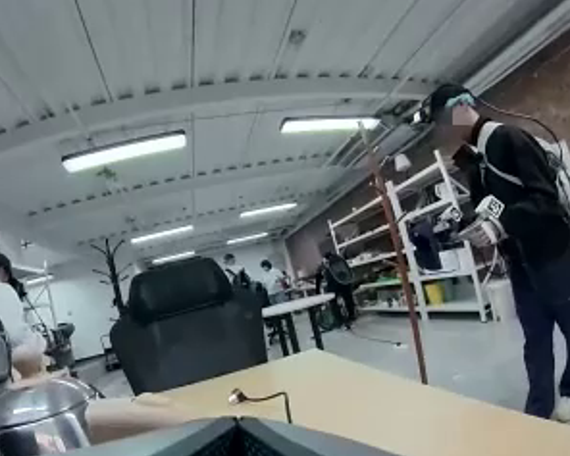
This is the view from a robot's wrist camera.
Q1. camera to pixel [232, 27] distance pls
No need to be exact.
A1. 157cm

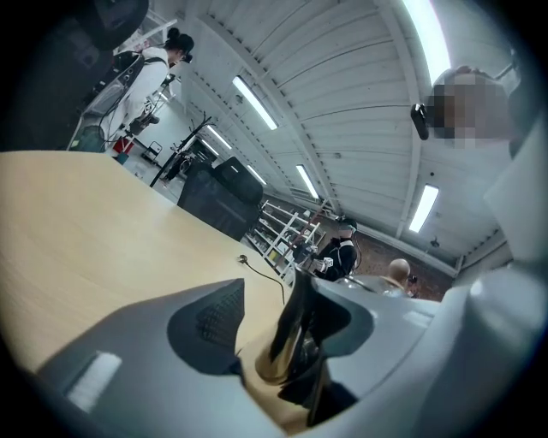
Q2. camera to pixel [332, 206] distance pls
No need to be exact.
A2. 289cm

